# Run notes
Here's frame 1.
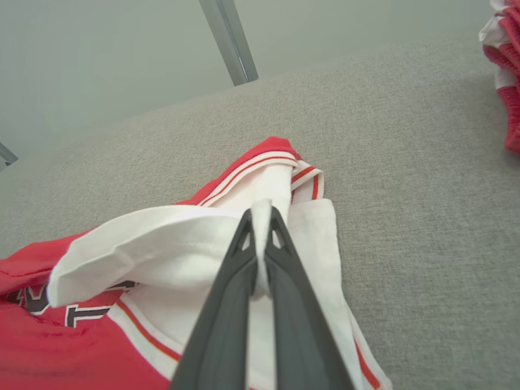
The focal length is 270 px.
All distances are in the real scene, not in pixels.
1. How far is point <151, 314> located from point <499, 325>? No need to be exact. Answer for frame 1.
7 inches
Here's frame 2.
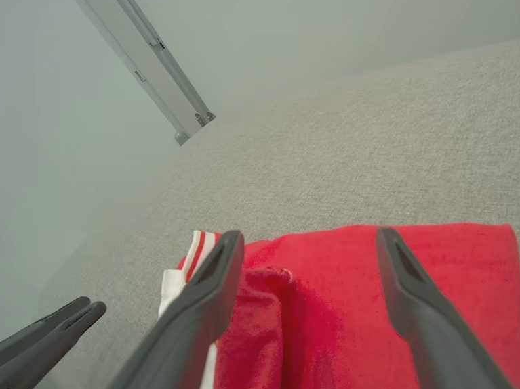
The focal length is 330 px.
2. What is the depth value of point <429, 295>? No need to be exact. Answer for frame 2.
3 inches
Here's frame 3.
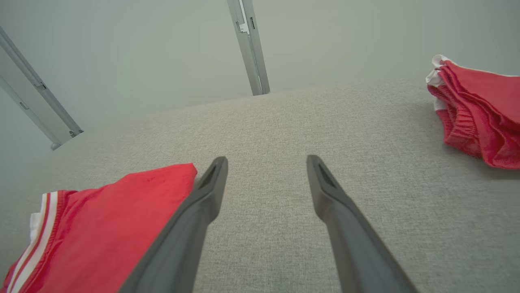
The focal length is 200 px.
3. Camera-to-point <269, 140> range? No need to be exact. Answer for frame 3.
11 inches
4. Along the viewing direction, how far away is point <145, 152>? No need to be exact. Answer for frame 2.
43 inches
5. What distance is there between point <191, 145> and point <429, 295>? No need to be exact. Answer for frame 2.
21 inches
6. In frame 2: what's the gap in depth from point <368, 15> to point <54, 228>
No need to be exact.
9 inches
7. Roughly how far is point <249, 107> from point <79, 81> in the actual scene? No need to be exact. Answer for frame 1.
28 inches
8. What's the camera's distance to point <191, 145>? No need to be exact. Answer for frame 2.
22 inches
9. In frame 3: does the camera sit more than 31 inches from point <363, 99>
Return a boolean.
False
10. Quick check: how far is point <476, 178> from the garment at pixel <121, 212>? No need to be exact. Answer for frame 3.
14 inches
